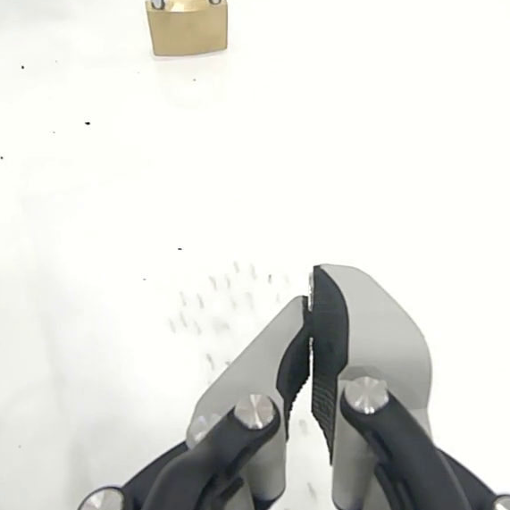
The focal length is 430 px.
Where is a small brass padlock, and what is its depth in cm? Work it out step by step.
Position in the image: (182, 22)
Edges: (148, 0), (226, 0)
Span in pixels = 226 − 148 = 78 px
Physical span ≈ 4.2 cm
Distance = focal length × physical span / span in pixels = 430 × 4.2 / 78 = 23.2 cm
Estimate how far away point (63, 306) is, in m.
0.203
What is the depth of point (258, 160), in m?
0.242
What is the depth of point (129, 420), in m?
0.195
